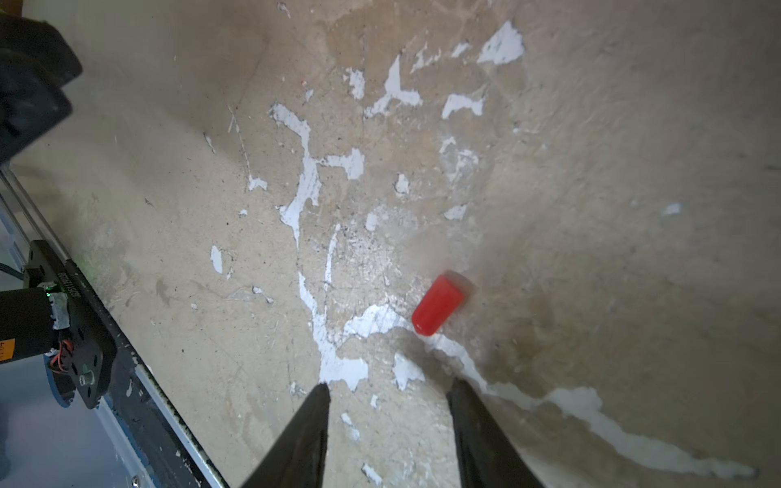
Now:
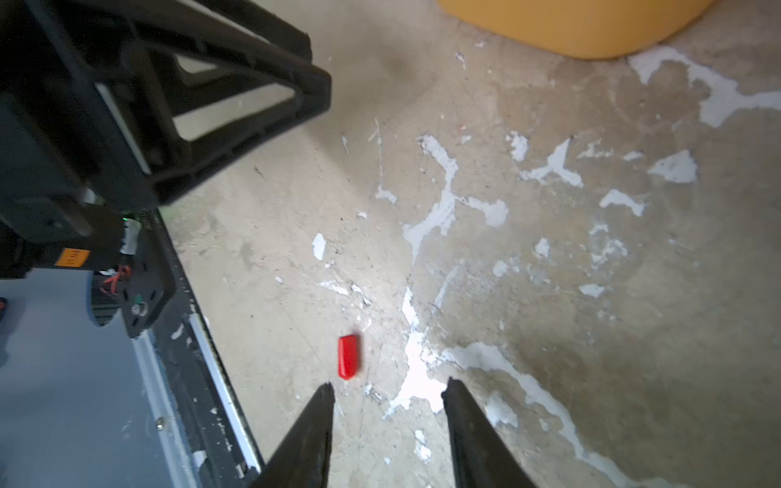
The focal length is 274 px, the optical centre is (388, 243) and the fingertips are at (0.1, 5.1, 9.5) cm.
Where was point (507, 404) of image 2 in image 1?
[410, 360]
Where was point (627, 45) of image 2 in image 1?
out of view
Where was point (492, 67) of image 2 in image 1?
[313, 5]
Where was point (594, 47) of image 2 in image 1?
out of view
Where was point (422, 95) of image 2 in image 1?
[261, 63]
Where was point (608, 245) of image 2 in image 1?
[459, 158]
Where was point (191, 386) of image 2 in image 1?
[154, 436]
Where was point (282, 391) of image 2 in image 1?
[226, 415]
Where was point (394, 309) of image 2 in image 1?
[293, 299]
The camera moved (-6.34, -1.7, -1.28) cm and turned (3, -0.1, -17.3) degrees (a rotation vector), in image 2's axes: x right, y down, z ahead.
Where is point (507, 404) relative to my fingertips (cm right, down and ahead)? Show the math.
Same point in image 1: (410, 360)
Lens distortion: small
Corrected for the turn = (410, 360) rotated by (-3, 0.1, 17.3) degrees = (372, 379)
Disparity in x = 372 - 507 = -135 px
Pixels from centre = 372 - 388 = -16 px
Depth = (focal length * move right - pixels from centre * move ahead) / disparity = (274 * (-6.34) - (-16) * (-1.28)) / (-135) = (-1737.16 - 20.48) / (-135) = -1757.64 / (-135) = 13.0 cm
Right of the camera ~ 5.6 cm
Down from the camera ~ 7.1 cm
From the fingertips = (right, down, depth) - fingertips = (5.6, 7.1, 13.0) - (0.1, 5.1, 9.5) = (5.5, 2.0, 3.5) cm
Between the fingers? no
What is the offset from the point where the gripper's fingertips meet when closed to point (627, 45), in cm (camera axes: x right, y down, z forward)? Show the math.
Same point in image 1: out of view, so can't triangulate
Depth ~ 12.1 cm
Right of the camera ~ 10.5 cm
Down from the camera ~ -8.2 cm
From the fingertips = (right, down, depth) - fingertips = (10.5, -8.2, 12.1) - (0.1, 5.1, 9.5) = (10.4, -13.3, 2.6) cm
Between the fingers? no
